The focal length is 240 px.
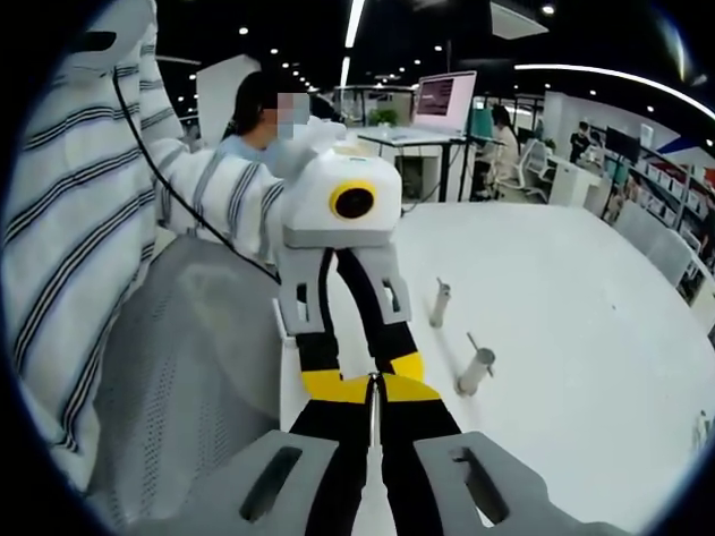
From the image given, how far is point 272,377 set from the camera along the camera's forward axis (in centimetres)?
25.4

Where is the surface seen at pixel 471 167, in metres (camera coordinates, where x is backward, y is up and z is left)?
(-1.892, 0.936, -1.042)

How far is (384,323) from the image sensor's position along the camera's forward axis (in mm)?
144

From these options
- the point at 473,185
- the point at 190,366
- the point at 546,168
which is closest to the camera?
the point at 190,366

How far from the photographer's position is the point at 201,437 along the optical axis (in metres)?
0.136

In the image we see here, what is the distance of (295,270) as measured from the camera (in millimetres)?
150

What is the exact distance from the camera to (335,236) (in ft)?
0.496

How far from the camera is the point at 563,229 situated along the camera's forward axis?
51.2 centimetres

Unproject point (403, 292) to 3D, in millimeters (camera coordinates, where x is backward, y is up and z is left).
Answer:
(-160, -17, -31)

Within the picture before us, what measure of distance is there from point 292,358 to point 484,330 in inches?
9.69

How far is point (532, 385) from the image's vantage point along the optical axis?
201 mm

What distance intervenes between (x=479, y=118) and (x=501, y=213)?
141.9 cm

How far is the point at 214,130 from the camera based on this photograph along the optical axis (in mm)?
2655

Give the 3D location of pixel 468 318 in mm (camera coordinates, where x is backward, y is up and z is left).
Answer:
(-297, -69, -150)

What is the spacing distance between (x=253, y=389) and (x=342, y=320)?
0.479 feet

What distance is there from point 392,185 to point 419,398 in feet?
0.358

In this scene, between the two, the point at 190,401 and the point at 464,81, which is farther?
the point at 464,81

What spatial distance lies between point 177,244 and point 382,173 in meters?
0.242

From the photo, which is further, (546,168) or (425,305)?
(546,168)

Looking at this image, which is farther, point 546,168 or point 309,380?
point 546,168

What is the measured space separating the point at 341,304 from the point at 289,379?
131 millimetres

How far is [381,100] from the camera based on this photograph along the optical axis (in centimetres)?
426.8

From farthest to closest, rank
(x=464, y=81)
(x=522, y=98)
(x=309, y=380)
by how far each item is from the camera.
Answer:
(x=522, y=98), (x=464, y=81), (x=309, y=380)
